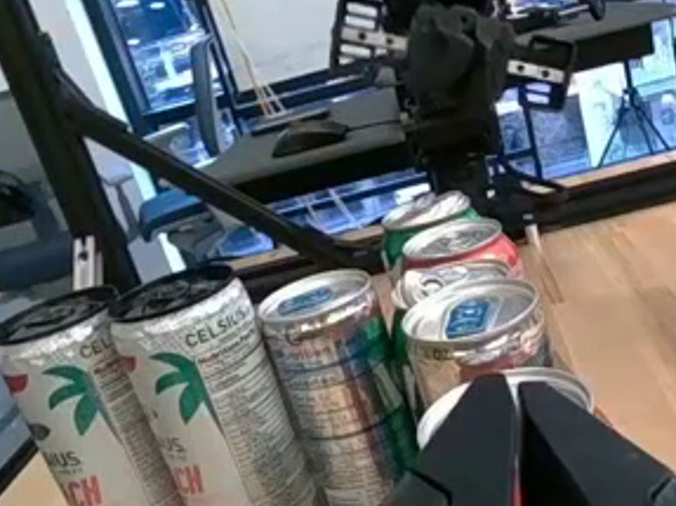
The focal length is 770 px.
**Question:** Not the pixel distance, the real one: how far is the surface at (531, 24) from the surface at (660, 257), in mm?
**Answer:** 739 millimeters.

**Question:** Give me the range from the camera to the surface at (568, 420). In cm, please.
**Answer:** 8.4 centimeters.

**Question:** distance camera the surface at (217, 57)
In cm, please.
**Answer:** 366.7 centimeters.

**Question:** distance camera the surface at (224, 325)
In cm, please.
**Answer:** 32.1 centimeters.

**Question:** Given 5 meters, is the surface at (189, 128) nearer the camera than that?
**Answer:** Yes.

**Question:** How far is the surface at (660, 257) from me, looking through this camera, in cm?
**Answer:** 60.3 centimeters.

